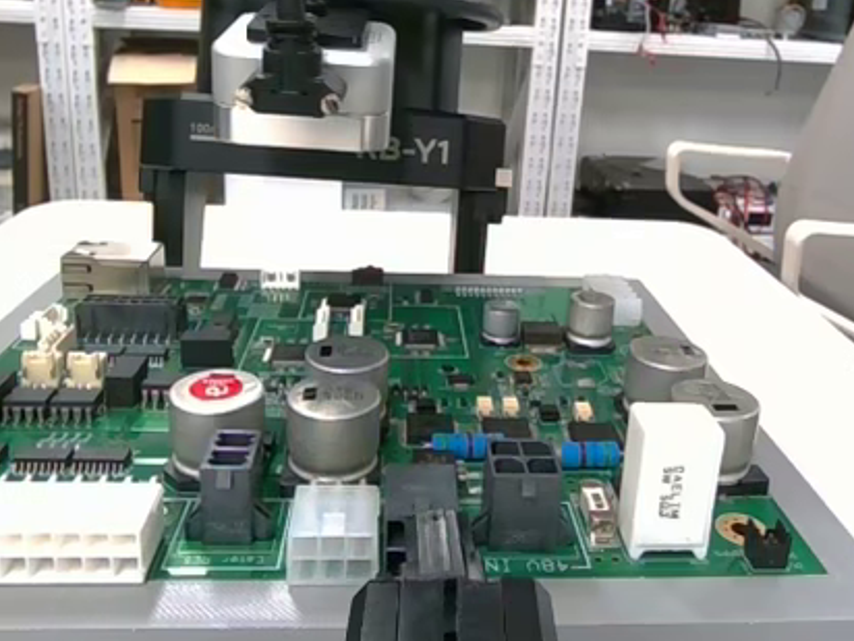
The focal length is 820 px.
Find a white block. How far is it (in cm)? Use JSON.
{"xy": [670, 471], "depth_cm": 14.8}
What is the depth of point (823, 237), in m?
1.292
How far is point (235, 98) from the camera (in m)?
0.189
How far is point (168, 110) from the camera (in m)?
0.274
